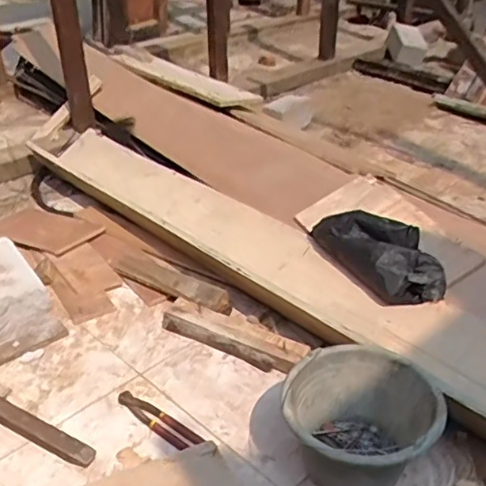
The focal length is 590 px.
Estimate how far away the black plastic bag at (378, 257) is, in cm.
126.7
